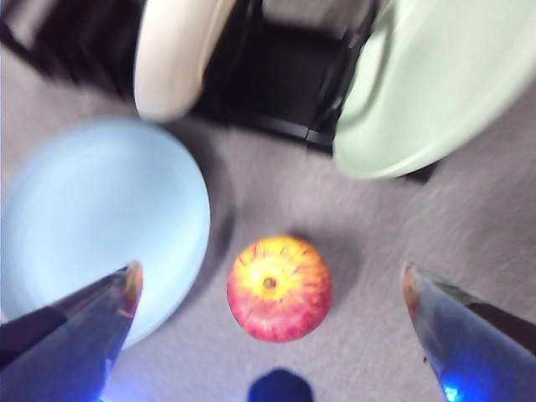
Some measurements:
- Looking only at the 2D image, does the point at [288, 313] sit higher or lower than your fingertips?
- Lower
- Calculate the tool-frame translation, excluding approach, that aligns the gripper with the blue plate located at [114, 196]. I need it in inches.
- Left: 5.7 in, down: 1.9 in
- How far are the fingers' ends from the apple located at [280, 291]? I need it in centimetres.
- 10.7 cm
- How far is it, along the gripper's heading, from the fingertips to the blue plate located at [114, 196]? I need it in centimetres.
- 20.8 cm
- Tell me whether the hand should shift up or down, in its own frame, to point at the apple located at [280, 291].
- Down
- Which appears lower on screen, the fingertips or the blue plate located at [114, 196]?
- The fingertips
